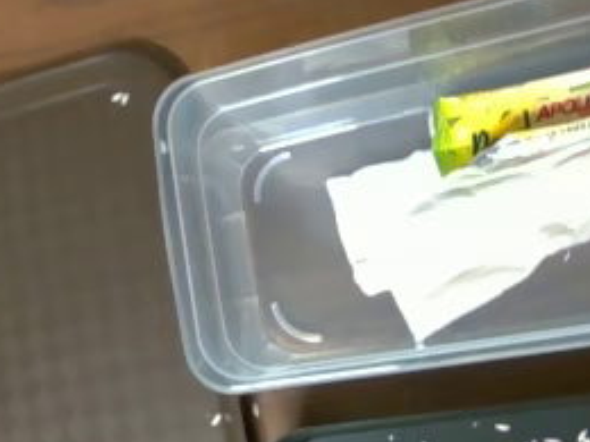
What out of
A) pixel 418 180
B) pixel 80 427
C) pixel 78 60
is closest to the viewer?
pixel 418 180

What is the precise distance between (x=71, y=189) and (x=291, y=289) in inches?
5.60

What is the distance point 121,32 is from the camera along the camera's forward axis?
0.428m

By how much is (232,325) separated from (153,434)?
0.079 m

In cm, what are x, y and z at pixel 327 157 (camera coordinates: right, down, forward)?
(1.6, -3.3, 39.0)

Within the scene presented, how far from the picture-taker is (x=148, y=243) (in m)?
0.404

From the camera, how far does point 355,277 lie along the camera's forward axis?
378 mm

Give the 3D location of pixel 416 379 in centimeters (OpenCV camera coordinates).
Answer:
(5.9, 7.8, 37.0)

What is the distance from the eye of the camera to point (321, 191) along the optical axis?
1.274ft

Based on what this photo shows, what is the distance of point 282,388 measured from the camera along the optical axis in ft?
1.250

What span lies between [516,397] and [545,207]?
0.092 metres

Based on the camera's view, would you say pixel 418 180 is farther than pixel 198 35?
No

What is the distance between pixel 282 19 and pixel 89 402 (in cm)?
23.8

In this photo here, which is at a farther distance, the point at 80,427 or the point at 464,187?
the point at 80,427

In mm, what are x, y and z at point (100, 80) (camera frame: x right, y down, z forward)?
(-114, -83, 424)

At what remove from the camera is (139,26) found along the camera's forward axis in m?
0.427

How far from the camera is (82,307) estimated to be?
40.5 centimetres

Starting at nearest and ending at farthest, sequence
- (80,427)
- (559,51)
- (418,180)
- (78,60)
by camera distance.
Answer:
(559,51), (418,180), (80,427), (78,60)

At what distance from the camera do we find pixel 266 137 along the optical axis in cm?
39.0

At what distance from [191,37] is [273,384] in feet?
0.659

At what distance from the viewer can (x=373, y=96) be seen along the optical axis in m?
0.367

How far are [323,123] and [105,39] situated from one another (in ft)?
0.476

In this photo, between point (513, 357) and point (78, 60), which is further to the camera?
point (78, 60)
